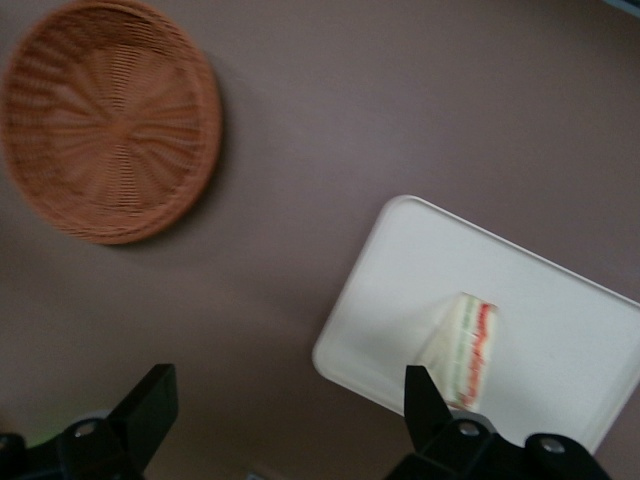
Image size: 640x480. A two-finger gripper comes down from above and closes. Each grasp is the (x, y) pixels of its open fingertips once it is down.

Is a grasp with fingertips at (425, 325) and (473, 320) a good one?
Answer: No

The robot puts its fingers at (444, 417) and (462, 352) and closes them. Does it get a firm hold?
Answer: No

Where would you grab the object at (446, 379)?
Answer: [[434, 390], [493, 366]]

